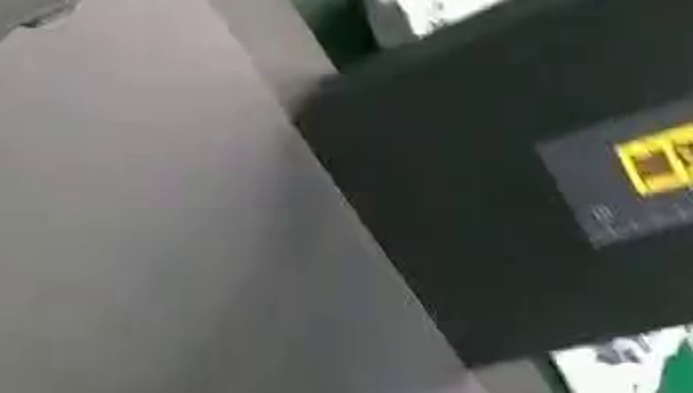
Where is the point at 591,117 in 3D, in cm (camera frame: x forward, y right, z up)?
(26.8, 7.9, 2.5)

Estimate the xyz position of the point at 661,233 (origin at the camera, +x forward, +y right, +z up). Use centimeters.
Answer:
(28.1, 10.8, -1.3)

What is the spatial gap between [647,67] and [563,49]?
0.088 ft

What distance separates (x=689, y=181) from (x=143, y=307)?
0.171 metres

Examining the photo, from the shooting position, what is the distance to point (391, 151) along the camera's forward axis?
314mm

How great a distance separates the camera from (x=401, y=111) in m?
0.301

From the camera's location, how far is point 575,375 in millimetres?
467

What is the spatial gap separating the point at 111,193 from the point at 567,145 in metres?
0.141

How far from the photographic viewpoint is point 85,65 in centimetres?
26.5

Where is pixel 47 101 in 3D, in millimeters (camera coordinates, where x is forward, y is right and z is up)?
(252, -81, 27)

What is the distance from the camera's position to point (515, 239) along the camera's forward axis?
31.1 cm

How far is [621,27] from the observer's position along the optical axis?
0.809 ft

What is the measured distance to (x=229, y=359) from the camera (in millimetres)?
277

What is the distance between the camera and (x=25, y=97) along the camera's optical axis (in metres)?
0.248

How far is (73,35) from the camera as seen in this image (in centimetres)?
26.5
